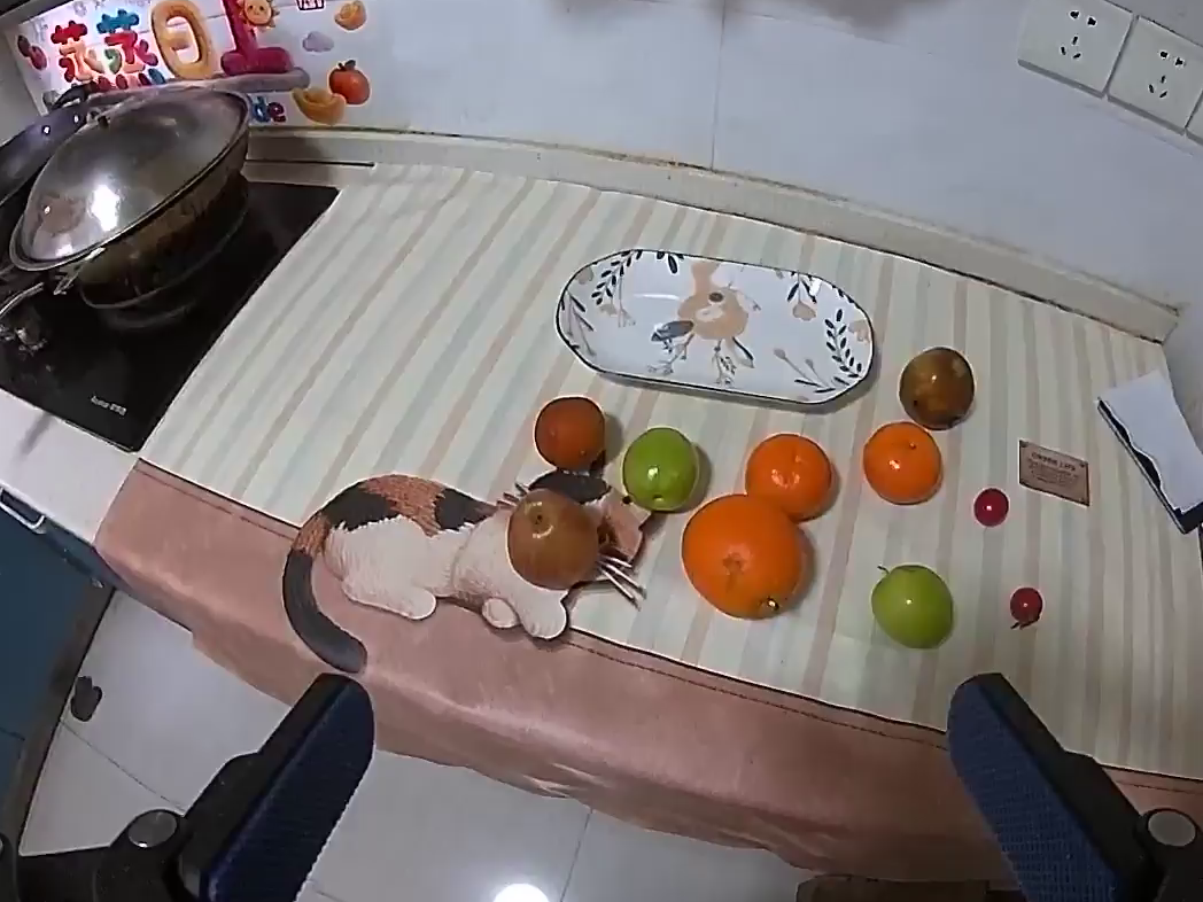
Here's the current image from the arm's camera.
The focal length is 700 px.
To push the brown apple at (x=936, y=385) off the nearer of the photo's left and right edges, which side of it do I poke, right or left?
Left
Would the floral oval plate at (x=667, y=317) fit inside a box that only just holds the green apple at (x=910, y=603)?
No
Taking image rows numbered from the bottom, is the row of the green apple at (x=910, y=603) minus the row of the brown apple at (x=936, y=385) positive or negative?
Negative
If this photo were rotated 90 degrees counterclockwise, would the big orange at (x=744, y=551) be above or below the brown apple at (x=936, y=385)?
Below
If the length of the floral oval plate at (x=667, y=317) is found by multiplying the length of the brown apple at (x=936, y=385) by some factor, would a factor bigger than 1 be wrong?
No
